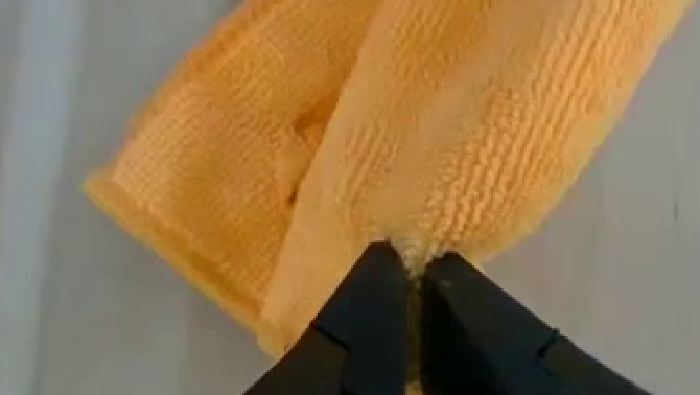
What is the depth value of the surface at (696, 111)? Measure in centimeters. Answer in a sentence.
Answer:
The camera is separated from the surface at (696, 111) by 17.1 centimeters.
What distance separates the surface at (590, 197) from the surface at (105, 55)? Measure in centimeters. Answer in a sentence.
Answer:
In the real scene, the surface at (590, 197) and the surface at (105, 55) are separated by 12.1 centimeters, point to point.
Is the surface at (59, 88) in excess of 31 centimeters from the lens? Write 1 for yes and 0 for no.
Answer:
0
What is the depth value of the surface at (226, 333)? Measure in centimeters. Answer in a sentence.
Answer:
From the viewpoint of this photo, the surface at (226, 333) is 15.6 centimeters away.
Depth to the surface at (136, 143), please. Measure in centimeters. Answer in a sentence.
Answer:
From the lens, the surface at (136, 143) is about 15.1 centimeters away.
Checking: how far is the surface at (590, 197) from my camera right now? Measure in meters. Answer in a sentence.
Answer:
Looking through the camera, the surface at (590, 197) is about 0.167 meters away.
